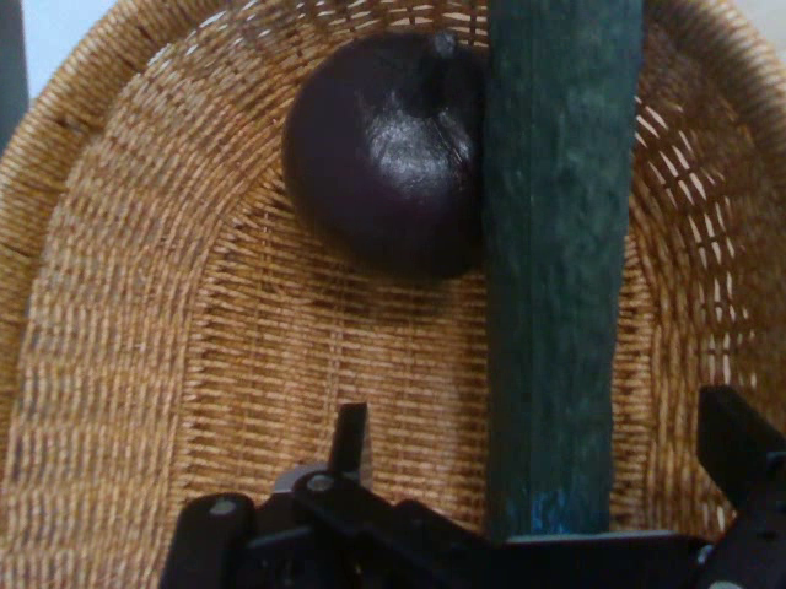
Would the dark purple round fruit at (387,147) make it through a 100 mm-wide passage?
Yep

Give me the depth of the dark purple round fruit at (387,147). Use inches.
Approx. 8.1 in

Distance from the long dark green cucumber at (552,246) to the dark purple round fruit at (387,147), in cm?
Approx. 5.4 cm

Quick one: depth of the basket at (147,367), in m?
Approx. 0.268 m

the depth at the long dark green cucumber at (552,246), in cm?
Approx. 18.6 cm

